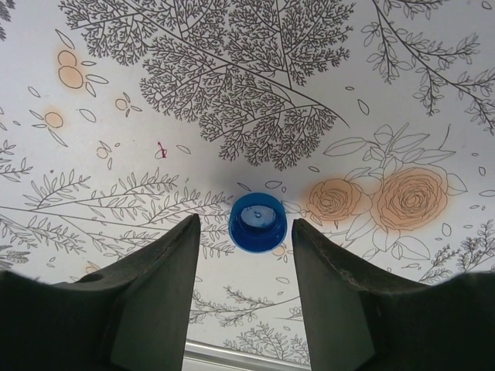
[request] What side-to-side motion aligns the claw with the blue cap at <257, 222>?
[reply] 0.7 cm to the right
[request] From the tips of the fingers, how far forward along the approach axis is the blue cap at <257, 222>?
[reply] Approximately 1.0 cm
